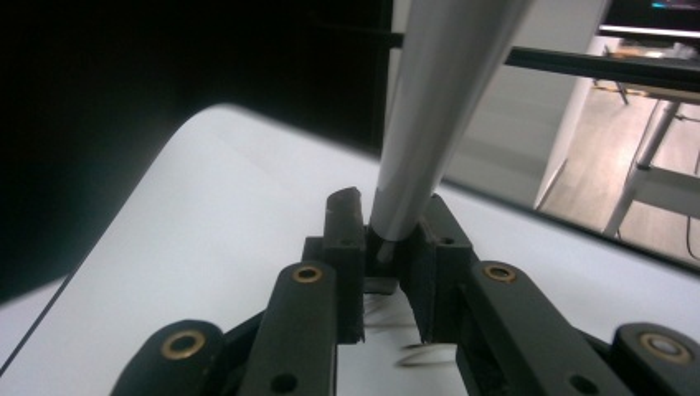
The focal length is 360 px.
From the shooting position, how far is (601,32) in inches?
45.30

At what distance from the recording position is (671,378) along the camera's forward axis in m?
0.048

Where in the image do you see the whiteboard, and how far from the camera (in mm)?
(248, 205), 156 mm

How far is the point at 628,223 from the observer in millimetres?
1469

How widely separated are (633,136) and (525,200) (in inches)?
63.03

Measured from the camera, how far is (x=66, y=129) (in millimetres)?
748

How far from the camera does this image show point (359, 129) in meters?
1.530

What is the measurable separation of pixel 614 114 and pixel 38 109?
343.8 centimetres

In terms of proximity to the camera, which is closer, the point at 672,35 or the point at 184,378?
the point at 184,378

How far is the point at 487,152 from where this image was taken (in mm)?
1470

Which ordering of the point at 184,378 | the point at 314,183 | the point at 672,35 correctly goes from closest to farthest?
the point at 184,378 → the point at 314,183 → the point at 672,35

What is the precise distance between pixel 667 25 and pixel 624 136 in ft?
5.298

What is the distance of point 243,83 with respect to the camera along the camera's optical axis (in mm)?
1057

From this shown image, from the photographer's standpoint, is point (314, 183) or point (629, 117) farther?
point (629, 117)

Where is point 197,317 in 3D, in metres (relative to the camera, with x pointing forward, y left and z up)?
(0.144, 0.061, -0.048)

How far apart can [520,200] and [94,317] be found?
5.068ft

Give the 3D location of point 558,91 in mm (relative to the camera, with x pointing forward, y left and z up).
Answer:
(1218, -716, 363)

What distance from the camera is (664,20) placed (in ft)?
3.539
